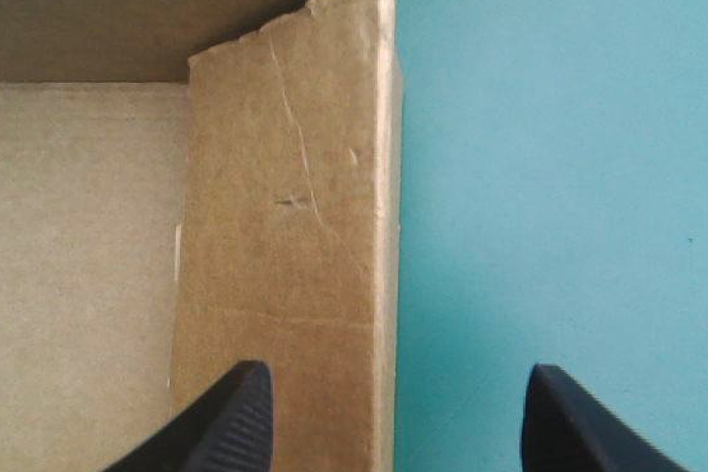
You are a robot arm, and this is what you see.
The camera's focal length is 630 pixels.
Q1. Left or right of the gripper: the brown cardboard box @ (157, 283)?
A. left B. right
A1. A.

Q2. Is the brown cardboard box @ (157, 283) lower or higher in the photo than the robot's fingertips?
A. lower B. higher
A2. B.

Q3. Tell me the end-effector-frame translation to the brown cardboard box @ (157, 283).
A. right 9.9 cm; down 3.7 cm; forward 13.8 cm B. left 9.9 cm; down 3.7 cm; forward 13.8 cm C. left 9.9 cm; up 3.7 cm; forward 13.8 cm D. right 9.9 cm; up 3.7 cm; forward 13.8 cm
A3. B.

